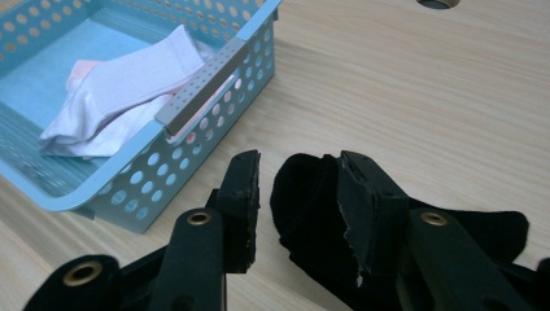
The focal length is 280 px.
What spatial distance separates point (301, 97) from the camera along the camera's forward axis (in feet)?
0.873

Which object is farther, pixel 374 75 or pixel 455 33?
pixel 455 33

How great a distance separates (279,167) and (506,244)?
161 millimetres

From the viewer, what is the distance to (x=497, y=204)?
20.1 cm

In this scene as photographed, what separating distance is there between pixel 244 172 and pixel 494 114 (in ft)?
0.831

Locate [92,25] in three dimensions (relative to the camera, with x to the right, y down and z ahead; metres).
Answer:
(-0.227, -0.163, 0.349)

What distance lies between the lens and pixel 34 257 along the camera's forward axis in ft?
0.678

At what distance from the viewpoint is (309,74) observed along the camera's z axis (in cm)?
28.0

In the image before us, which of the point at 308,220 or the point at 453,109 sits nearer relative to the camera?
the point at 308,220

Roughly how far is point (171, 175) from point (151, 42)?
0.200 metres

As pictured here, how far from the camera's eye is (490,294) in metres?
0.047

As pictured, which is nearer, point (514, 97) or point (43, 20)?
point (514, 97)

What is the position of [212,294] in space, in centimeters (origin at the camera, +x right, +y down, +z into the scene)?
(-1.1, 2.4, 4.8)

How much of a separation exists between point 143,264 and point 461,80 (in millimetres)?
299

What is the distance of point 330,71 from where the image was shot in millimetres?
280

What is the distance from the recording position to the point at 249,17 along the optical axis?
0.248 meters

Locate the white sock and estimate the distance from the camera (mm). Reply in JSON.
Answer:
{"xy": [131, 84], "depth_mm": 256}

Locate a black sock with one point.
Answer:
(305, 214)

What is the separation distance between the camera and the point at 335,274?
180 mm
